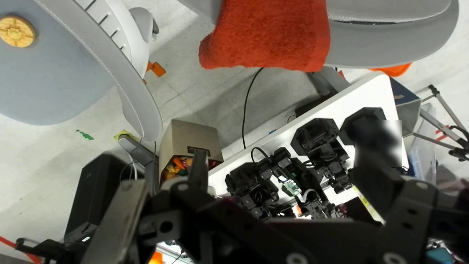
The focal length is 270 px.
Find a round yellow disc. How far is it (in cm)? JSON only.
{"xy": [17, 29], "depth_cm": 64.7}
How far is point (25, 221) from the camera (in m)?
1.72
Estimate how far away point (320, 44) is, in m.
0.24
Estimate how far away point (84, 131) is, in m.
1.40
